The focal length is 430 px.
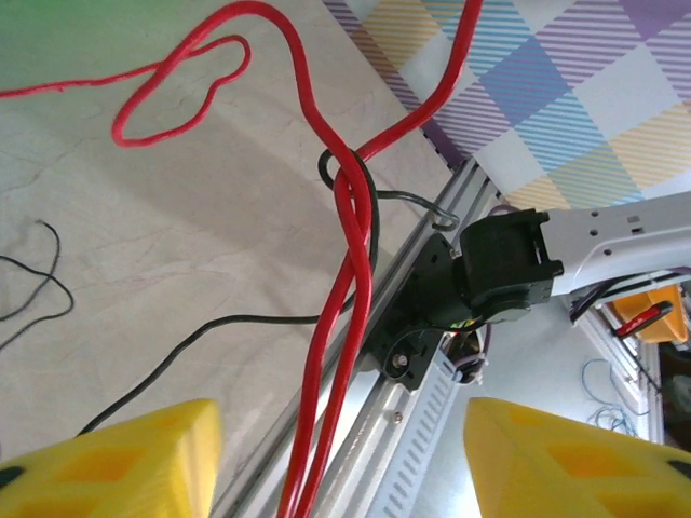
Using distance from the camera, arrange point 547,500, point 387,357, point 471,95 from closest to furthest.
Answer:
point 547,500 < point 387,357 < point 471,95

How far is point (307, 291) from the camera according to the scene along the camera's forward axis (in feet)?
1.237

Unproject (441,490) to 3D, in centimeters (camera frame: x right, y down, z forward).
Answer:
(9.5, 21.4, 39.2)

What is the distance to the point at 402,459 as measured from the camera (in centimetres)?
37.5

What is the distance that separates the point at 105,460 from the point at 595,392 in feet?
2.403

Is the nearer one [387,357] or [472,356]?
[387,357]

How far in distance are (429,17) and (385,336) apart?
0.457m

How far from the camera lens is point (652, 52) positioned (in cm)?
50.0

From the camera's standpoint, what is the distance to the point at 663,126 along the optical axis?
1.760 feet

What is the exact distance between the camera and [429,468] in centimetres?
39.2

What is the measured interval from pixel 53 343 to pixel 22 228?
7.5 centimetres

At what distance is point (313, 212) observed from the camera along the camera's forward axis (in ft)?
1.369

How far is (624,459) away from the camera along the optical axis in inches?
2.57

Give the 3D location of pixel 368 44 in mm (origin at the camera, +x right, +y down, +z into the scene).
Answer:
(45, -332, 648)

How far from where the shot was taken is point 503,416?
0.079m

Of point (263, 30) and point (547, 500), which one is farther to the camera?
point (263, 30)

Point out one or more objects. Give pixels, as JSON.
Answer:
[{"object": "black cable", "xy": [205, 329]}]

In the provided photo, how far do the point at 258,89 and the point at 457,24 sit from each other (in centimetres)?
32.1
